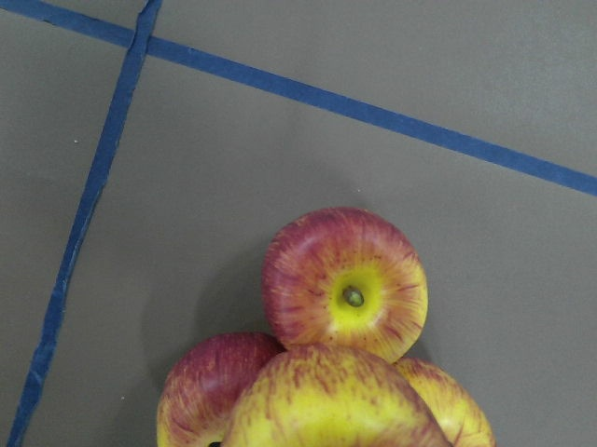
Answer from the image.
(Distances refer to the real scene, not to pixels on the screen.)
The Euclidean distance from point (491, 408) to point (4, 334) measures 10.1 inches.
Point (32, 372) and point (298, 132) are 7.2 inches apart.
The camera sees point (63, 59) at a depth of 8.7 inches.
